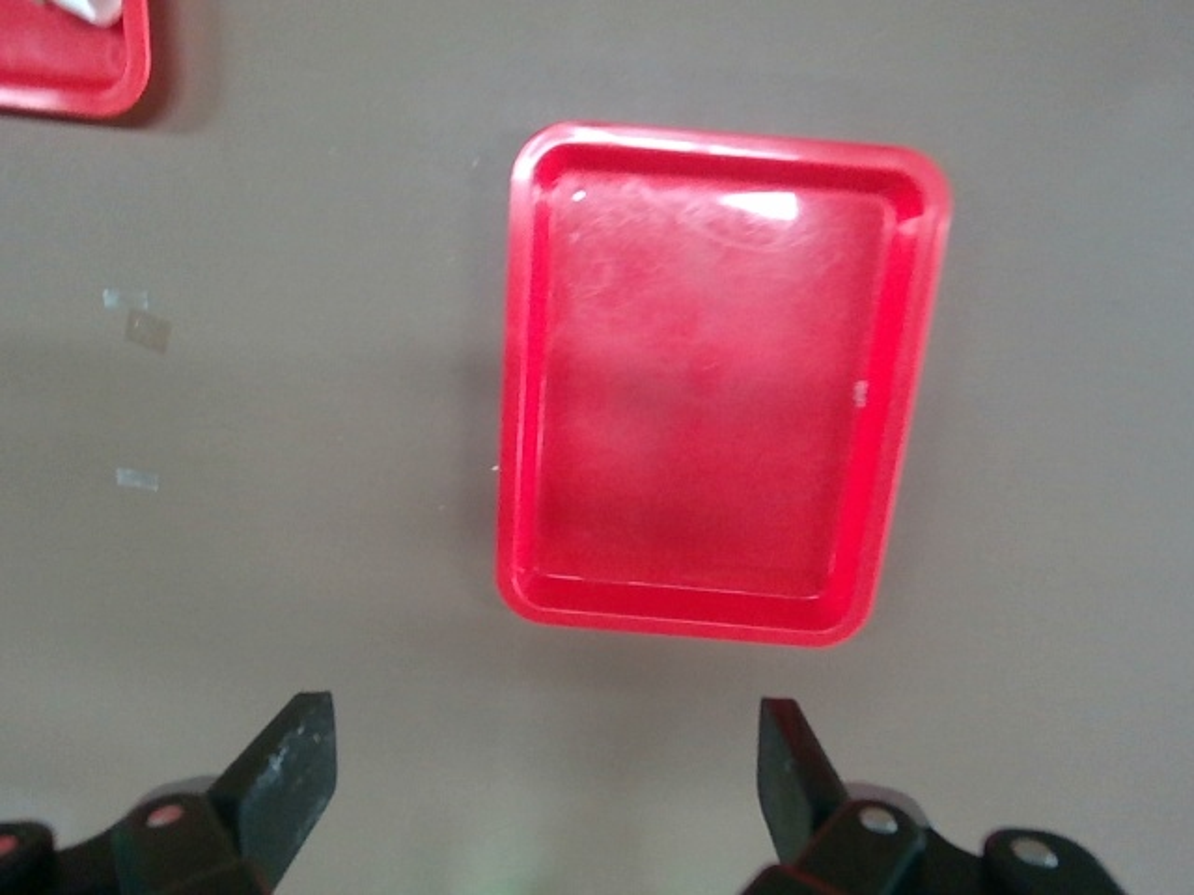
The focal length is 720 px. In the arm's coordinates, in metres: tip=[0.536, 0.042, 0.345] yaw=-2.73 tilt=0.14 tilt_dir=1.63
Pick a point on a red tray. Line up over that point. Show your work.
Red tray: at (534, 371)
Spot straight below the gripper: (604, 415)
Error right in the picture ≈ -0.046 m
Error up in the picture ≈ 0.031 m
Picture right, in the arm's axes = (cos(yaw), sin(yaw)) = (cos(-2.73), sin(-2.73)) = (-0.916, -0.400)
Picture up, in the arm's axes = (-sin(yaw), cos(yaw)) = (0.400, -0.916)
Move = error right × picture right + error up × picture up = -0.046 × (-0.916, -0.400) + 0.031 × (0.400, -0.916) = (0.055, -0.010) m
New position = tip + move = (0.536, 0.042) + (0.055, -0.010) = (0.591, 0.032) m
Distance to move = √(0.055² + (-0.010)²) = 0.056 m
Lined up to begin with (within 0.02 m)? 0.056 ≥ 0.02, so no
